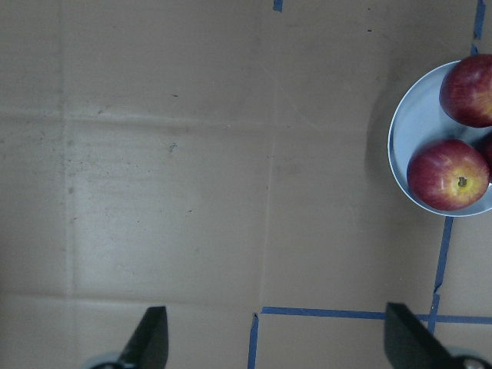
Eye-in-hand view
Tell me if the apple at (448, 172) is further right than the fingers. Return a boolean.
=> true
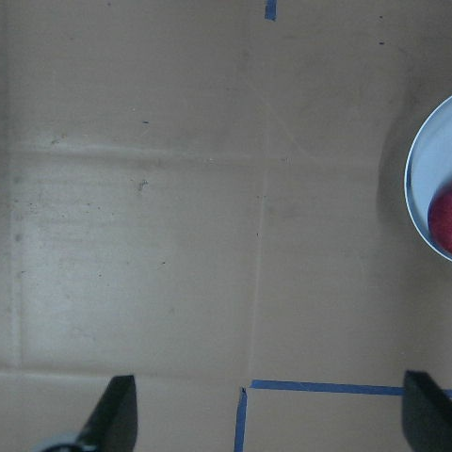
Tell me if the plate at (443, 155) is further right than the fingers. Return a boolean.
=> true
